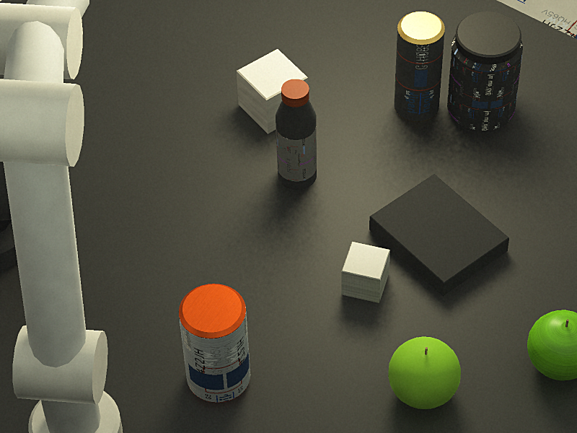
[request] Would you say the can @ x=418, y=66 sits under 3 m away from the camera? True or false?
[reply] True
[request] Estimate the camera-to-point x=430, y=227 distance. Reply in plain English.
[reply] Roughly 1.76 m.
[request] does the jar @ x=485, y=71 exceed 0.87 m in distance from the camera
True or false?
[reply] True
